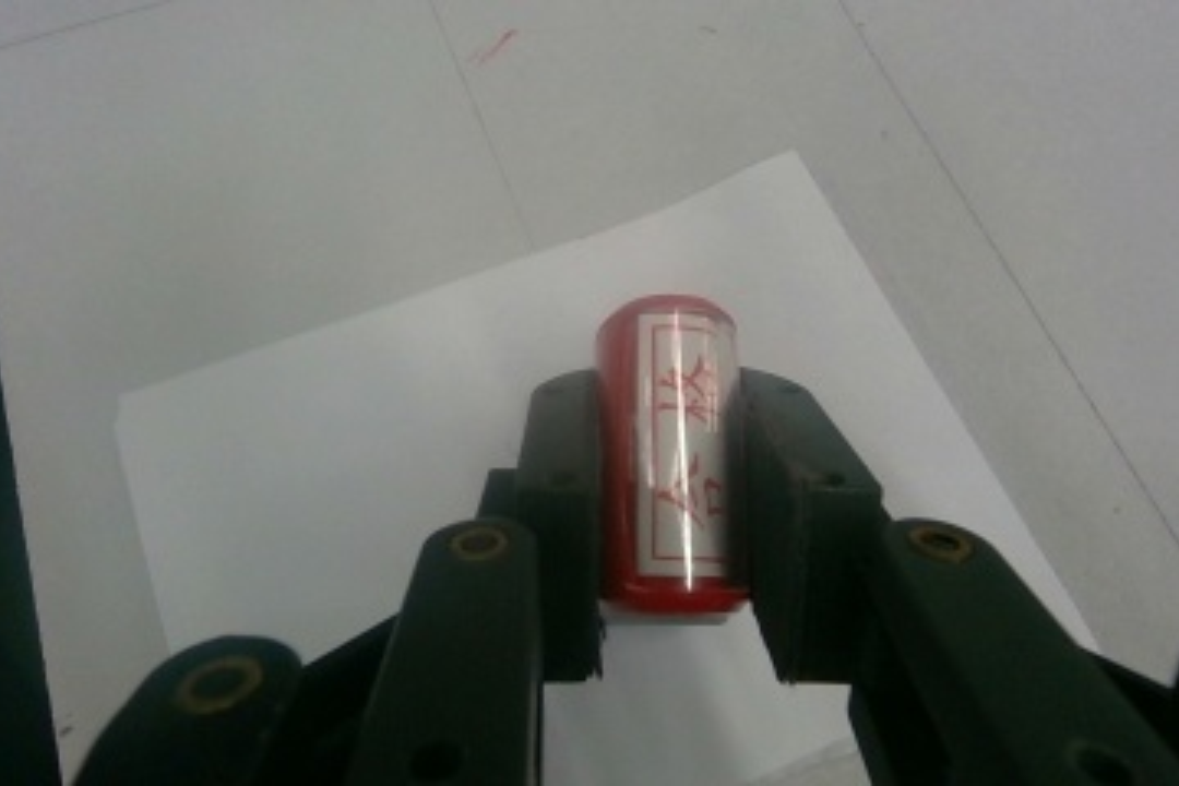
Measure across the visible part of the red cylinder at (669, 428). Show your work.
Real size ≈ 4.2 cm
Edge pixels: (666, 296), (675, 613)
Apparent size = √((675 − 666)² + (613 − 296)²) = 317 px
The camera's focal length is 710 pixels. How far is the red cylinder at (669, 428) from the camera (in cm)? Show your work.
Distance from the camera = focal length × real size / apparent size = 710 × 4.2 / 317 = 9.4 cm
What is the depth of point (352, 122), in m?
0.157
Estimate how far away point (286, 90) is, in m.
0.159
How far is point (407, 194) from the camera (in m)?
0.152
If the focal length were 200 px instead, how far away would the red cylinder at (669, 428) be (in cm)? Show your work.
Distance from the camera = focal length × real size / apparent size = 200 × 4.2 / 317 = 2.6 cm
